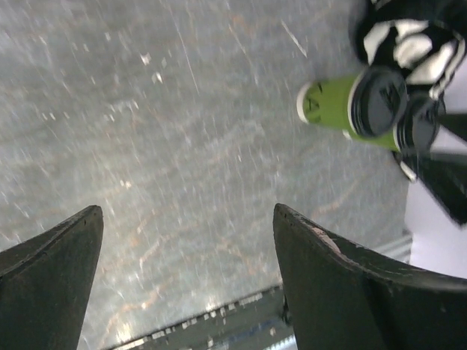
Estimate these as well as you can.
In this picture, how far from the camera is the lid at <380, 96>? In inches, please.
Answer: 15.4
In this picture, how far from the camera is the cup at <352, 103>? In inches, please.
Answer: 15.4
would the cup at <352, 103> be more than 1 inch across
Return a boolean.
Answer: true
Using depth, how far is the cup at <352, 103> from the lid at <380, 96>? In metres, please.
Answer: 0.037
